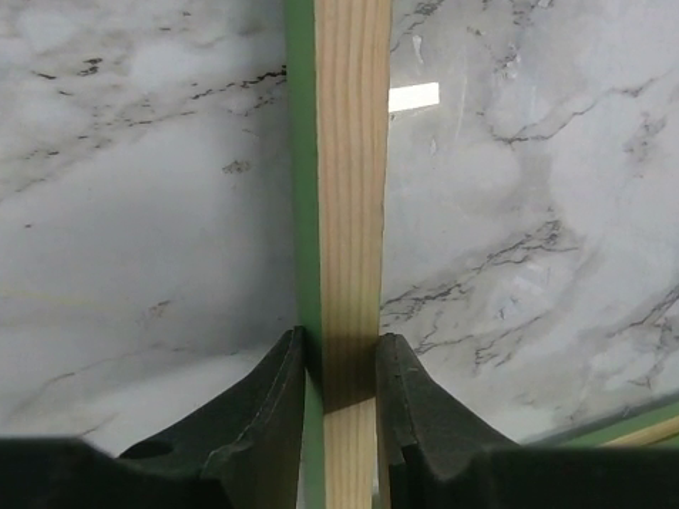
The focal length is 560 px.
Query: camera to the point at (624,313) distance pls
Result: Around 21.0 centimetres.
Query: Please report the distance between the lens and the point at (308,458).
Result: Around 16.5 centimetres.
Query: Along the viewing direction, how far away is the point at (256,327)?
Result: Around 15.5 centimetres.
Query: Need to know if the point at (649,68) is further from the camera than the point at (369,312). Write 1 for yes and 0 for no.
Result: 1
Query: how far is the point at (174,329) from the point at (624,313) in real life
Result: Around 16.6 centimetres.
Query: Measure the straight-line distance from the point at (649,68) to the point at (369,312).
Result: Around 11.1 centimetres.
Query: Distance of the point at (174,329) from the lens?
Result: Around 14.6 centimetres.
